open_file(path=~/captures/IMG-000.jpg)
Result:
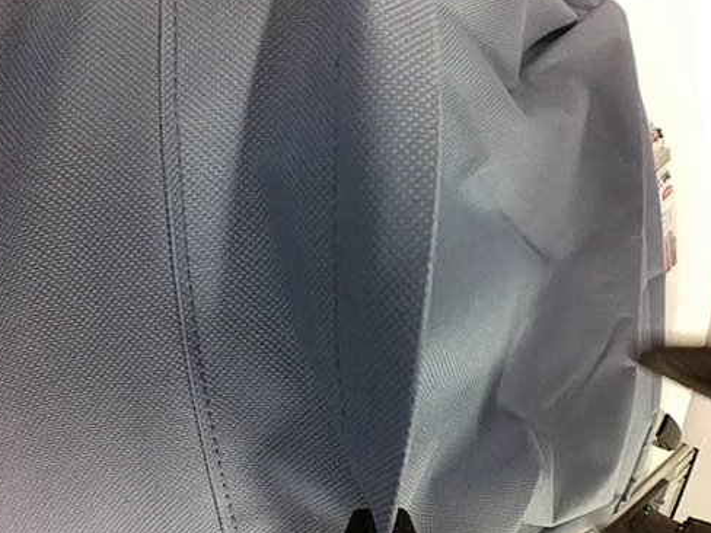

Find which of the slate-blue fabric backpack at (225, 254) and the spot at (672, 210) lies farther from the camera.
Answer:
spot at (672, 210)
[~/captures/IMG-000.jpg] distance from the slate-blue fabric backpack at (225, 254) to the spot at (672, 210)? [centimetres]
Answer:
46.4
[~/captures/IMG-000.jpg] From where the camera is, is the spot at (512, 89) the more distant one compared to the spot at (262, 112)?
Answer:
yep
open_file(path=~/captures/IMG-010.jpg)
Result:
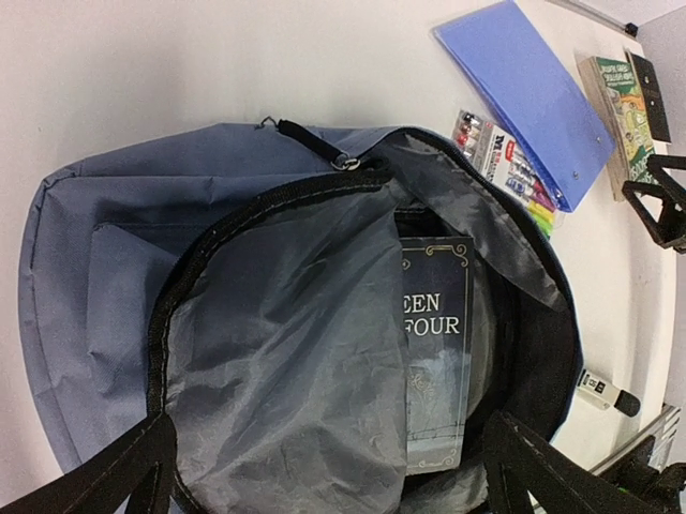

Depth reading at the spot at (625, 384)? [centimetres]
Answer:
41.4
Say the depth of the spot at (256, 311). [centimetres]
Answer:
17.0
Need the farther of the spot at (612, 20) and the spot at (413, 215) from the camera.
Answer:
spot at (612, 20)
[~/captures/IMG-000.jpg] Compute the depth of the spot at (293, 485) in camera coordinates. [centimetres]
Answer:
12.5
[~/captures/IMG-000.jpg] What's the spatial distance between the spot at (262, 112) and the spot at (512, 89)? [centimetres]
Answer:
9.0
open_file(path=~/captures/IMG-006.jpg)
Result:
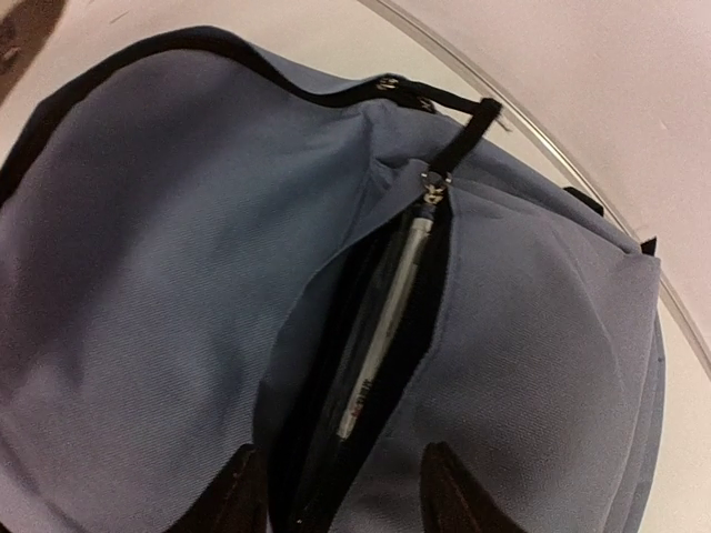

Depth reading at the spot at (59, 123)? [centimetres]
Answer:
13.1
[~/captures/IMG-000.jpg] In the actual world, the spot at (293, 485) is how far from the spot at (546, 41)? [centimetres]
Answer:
17.0
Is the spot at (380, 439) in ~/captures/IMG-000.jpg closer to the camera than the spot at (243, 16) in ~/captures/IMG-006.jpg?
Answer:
yep
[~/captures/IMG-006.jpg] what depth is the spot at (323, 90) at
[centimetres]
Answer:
19.3
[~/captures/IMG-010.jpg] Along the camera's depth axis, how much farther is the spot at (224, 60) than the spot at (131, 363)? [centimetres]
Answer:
9.8
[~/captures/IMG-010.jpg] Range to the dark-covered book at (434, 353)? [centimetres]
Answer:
27.9
